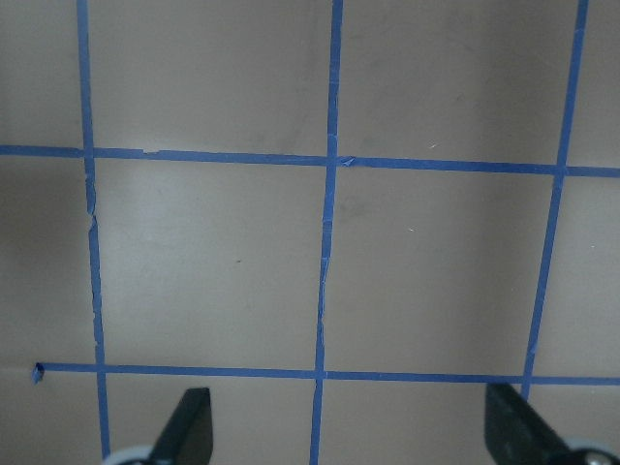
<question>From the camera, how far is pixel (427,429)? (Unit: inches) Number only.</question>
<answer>20.6</answer>
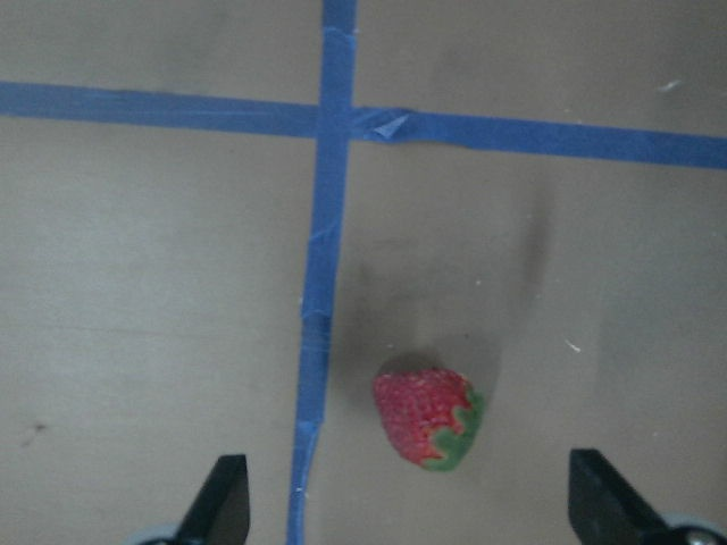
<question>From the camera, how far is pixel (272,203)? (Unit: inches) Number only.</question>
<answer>6.6</answer>
